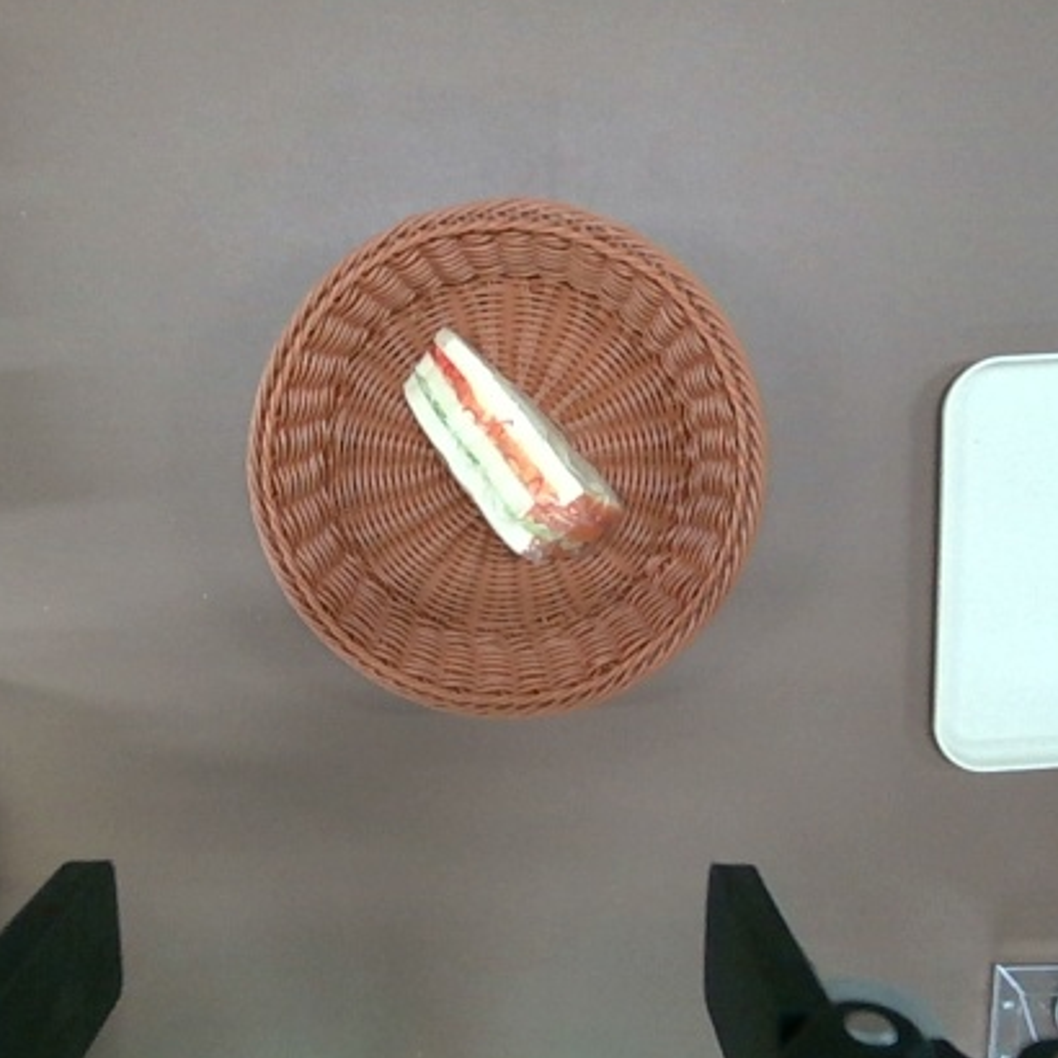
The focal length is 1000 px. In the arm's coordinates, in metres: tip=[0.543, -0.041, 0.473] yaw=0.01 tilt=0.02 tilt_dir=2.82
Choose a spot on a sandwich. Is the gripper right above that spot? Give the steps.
Sandwich: at (509, 447)
Where the gripper would land: (487, 524)
Error right in the picture ≈ 0.015 m
Error up in the picture ≈ 0.052 m
Picture right, in the arm's axes = (cos(yaw), sin(yaw)) = (cos(0.01), sin(0.01)) = (1.000, 0.010)
Picture up, in the arm's axes = (-sin(yaw), cos(yaw)) = (-0.010, 1.000)
Move = error right * picture right + error up * picture up = 0.015 * (1.000, 0.010) + 0.052 * (-0.010, 1.000) = (0.014, 0.052) m
Goal = tip + move = (0.543, -0.041) + (0.014, 0.052) = (0.557, 0.011) m
Length of the move = sqrt(0.014^2 + 0.052^2) = 0.054 m
Lined up (within 0.02 m)? 0.054 >= 0.02, so no
